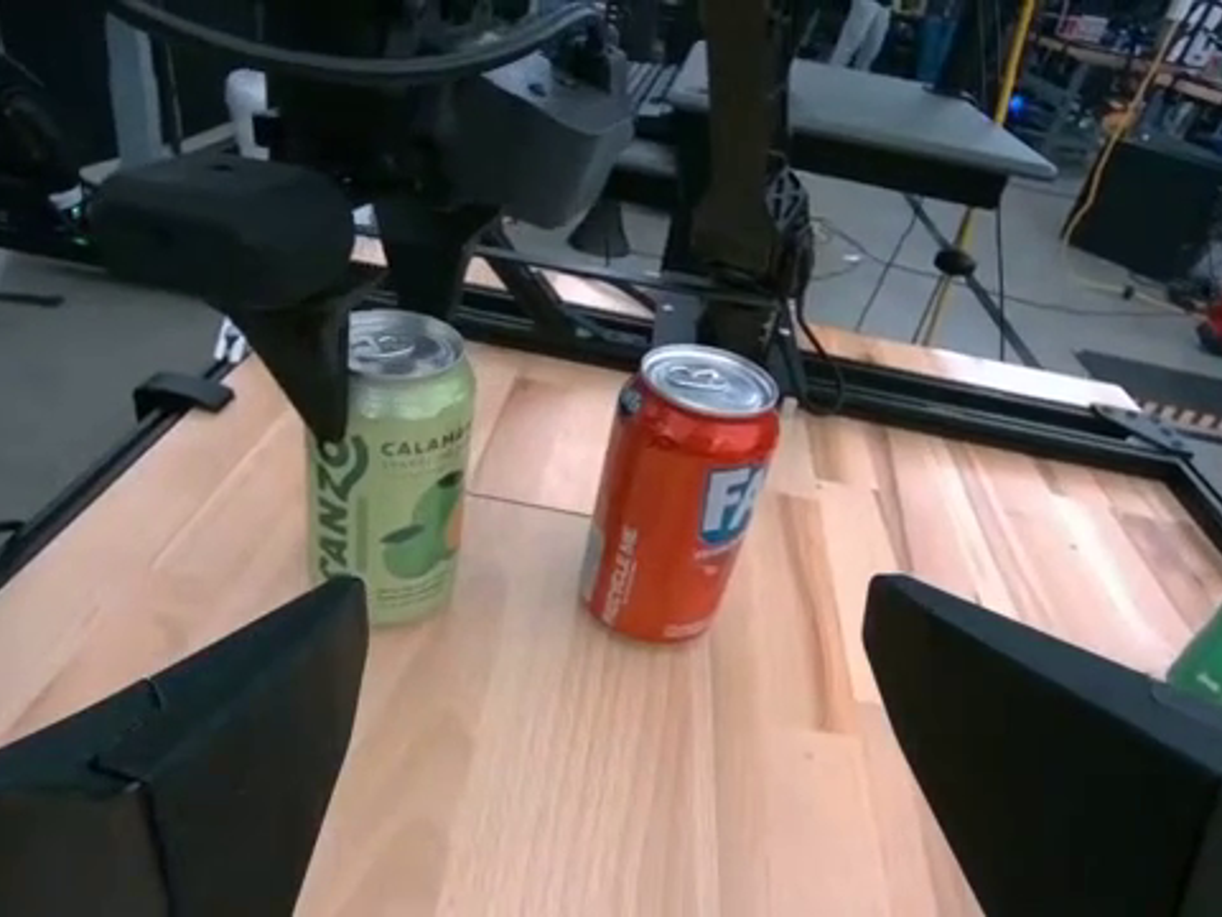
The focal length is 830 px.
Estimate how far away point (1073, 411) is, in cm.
70.0
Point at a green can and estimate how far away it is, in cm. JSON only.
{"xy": [388, 485], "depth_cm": 30.3}
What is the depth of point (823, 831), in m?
0.354
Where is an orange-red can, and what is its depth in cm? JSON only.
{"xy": [683, 497], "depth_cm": 31.7}
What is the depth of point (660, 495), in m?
0.320
